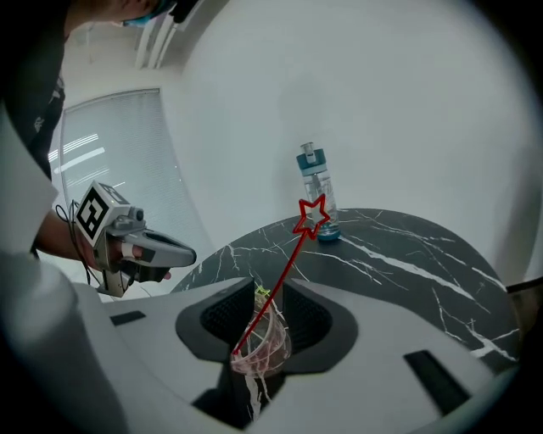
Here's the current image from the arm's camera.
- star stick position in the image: (294, 249)
